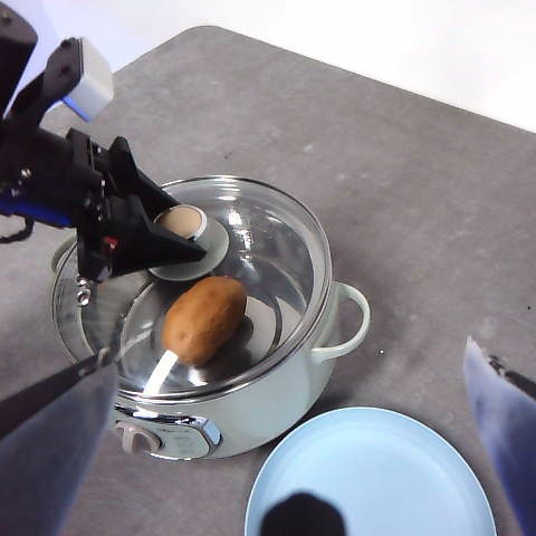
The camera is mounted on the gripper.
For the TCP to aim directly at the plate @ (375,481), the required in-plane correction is 72 millimetres to the right and 267 millimetres down.
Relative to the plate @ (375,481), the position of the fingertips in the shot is higher.
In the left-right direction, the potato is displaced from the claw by 82 millimetres to the left.
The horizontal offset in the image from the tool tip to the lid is 18 millimetres to the left.
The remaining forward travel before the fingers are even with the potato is 290 millimetres.
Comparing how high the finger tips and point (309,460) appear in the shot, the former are higher.
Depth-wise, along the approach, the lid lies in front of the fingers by 364 millimetres.
